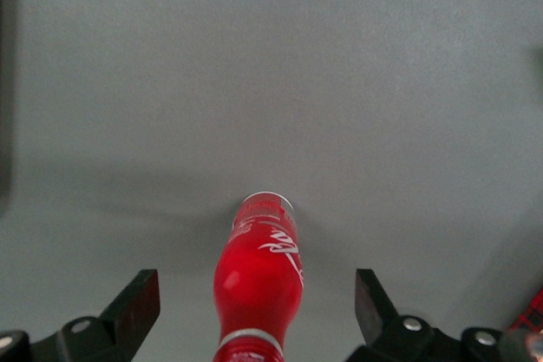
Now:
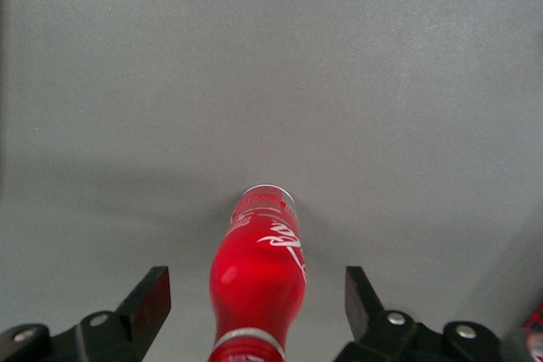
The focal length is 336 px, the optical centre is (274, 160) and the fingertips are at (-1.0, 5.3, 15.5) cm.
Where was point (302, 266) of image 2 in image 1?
[299, 271]
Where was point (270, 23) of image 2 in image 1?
[270, 39]
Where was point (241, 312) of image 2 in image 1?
[243, 314]
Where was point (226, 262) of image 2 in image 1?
[229, 267]
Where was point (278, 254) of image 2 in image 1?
[278, 260]
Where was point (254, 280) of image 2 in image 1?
[255, 285]
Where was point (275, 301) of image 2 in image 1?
[274, 304]
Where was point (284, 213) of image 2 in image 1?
[283, 220]
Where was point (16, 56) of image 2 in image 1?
[28, 68]
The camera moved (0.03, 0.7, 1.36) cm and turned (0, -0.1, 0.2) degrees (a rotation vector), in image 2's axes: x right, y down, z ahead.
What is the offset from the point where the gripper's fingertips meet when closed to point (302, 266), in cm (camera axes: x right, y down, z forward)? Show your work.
In image 1: (299, 271)
Lens distortion: small
With the camera's turn undone = (299, 271) rotated by (0, 0.1, -0.2) degrees = (300, 271)
Parallax in y = 271 - 266 = 5 px, too small to triangulate
Depth by eye ≈ 18.0 cm
Right of the camera = (x - centre x) * depth / focal length = (302 - 274) * 18.0 / 336 = 1.5 cm
Down from the camera = (y - centre y) * depth / focal length = (266 - 160) * 18.0 / 336 = 5.7 cm
From the fingertips = (right, down, depth) - fingertips = (1.5, 5.7, 18.0) - (-1.0, 5.3, 15.5) = (2.5, 0.4, 2.5) cm
If I closed now, would that point be between the fingertips? no
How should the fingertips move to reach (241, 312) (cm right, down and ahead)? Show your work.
In image 1: (243, 314)
Lens distortion: small
With the camera's turn undone = (243, 314) rotated by (0, 0.1, -0.2) degrees = (244, 314)
Parallax in x = 244 - 241 = 3 px, too small to triangulate
Depth by eye ≈ 14.0 cm
Right of the camera = (x - centre x) * depth / focal length = (241 - 274) * 14.0 / 336 = -1.4 cm
Down from the camera = (y - centre y) * depth / focal length = (312 - 160) * 14.0 / 336 = 6.3 cm
From the fingertips = (right, down, depth) - fingertips = (-1.4, 6.3, 14.0) - (-1.0, 5.3, 15.5) = (-0.4, 1.0, -1.5) cm
If I closed now, would that point be between the fingertips? yes
